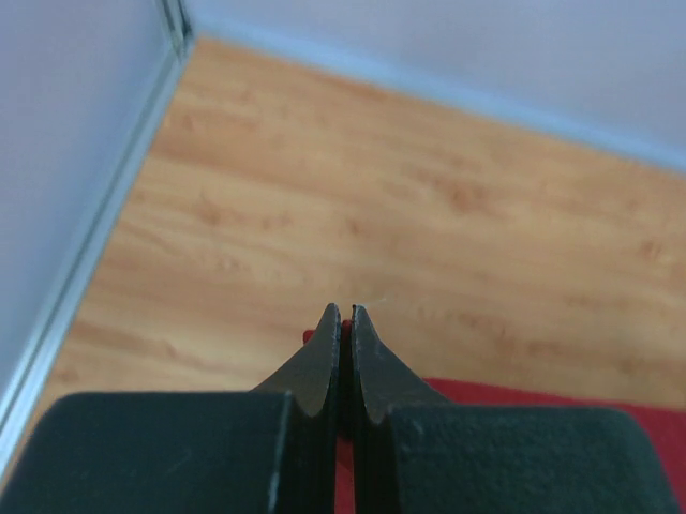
Query: i need the depth for the spot at pixel (581, 306)
Answer in inches.
Result: Approx. 22.7 inches
Query: So is the spot at pixel (639, 290) further from the camera than 56 inches, would you say? (Y/N)
Result: N
Query: What depth does the camera see the spot at pixel (107, 376) at? Answer in inches.
Result: Approx. 18.0 inches
Query: Would you say the spot at pixel (451, 226) or the spot at pixel (51, 124) is farther from the camera?
Result: The spot at pixel (451, 226)
Query: what depth is the spot at pixel (383, 63) at
Answer in inches.
Result: Approx. 25.0 inches
Query: What depth would a depth sensor at the camera report for the spot at pixel (87, 166)? Answer in inches.
Result: Approx. 20.2 inches
Query: How far is it from the spot at pixel (383, 63) over to the spot at pixel (107, 376)? Answer in inches.
Result: Approx. 22.2 inches
